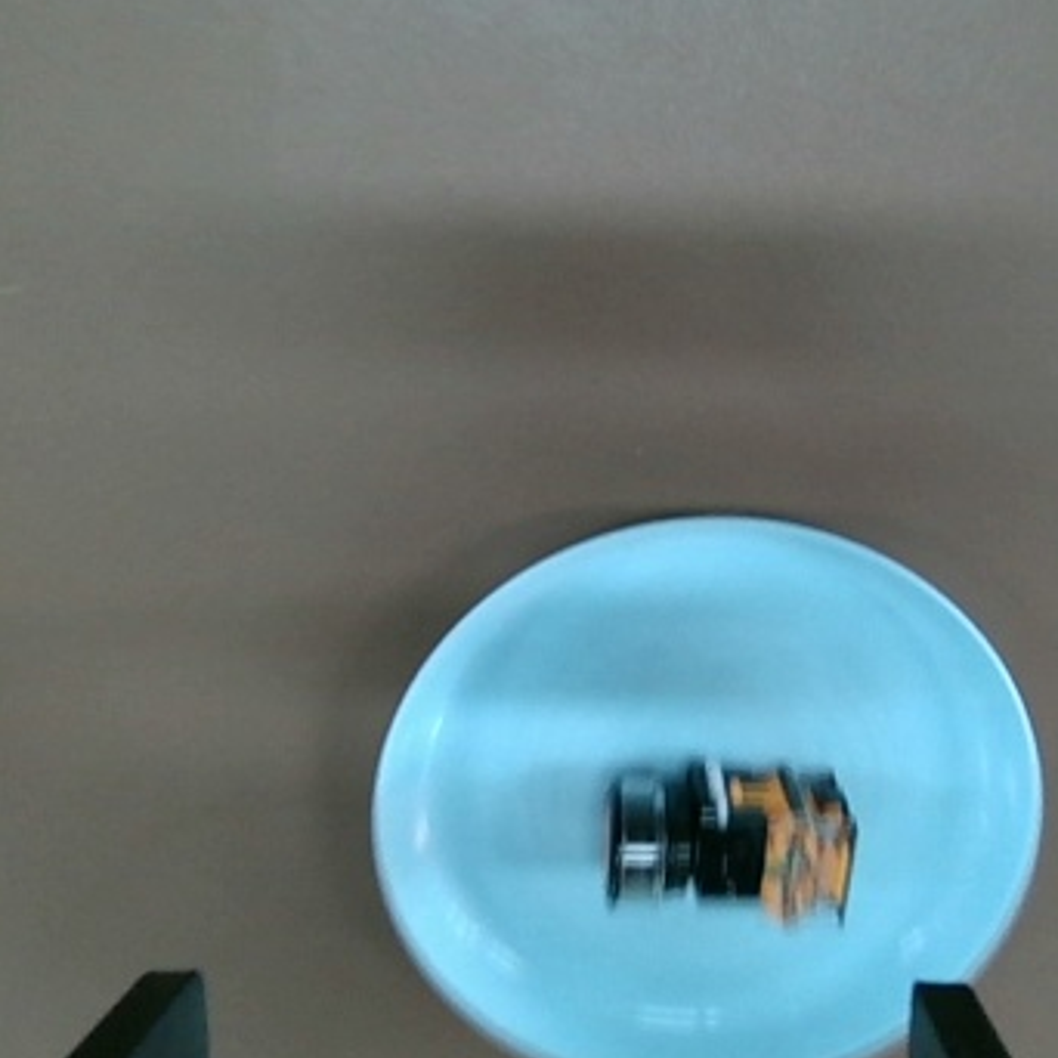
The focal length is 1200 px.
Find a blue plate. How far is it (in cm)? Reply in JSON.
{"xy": [672, 645], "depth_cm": 33.1}
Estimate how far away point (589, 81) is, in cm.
28.0
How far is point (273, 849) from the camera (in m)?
0.349
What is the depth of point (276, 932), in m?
0.359
